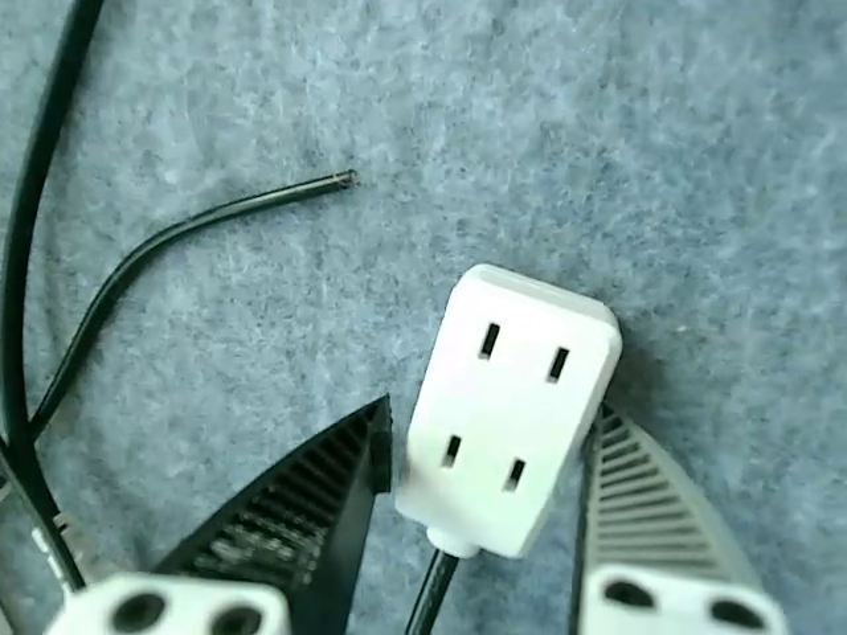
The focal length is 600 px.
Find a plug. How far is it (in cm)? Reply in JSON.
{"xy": [527, 349], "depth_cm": 10.2}
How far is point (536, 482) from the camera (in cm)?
10.7
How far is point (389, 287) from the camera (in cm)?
12.0
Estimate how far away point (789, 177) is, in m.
0.10
